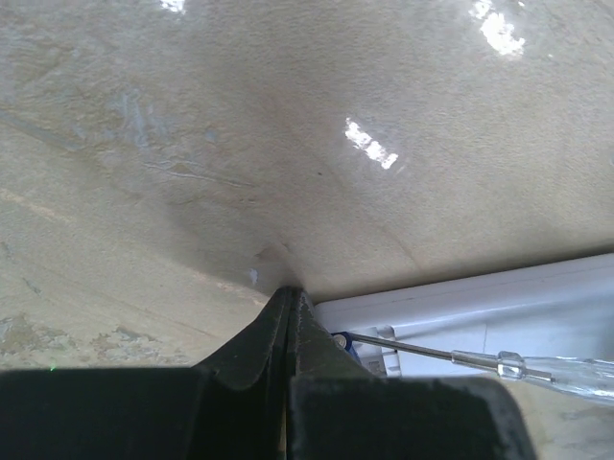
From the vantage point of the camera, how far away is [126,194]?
0.113m

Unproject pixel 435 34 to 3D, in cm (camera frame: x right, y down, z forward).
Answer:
(2.9, -4.7, 8.7)

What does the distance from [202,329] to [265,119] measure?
102mm

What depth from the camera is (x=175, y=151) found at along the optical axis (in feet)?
0.341

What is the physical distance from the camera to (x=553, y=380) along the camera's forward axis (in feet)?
0.427

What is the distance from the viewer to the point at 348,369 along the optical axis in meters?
0.075

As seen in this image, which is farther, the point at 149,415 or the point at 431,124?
the point at 431,124

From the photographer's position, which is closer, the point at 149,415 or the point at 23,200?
the point at 149,415

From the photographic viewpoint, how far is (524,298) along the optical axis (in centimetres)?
13.8

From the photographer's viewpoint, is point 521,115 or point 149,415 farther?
point 521,115

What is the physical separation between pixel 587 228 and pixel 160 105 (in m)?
0.146

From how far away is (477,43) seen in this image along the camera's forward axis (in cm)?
8.9

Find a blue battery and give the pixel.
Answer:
[347,347]

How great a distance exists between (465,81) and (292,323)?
0.258 ft

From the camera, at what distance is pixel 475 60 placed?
9.2cm

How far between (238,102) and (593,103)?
0.096 meters

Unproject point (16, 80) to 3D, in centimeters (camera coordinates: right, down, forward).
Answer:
(-7.1, -3.7, 8.9)

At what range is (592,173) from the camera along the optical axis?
0.117 metres
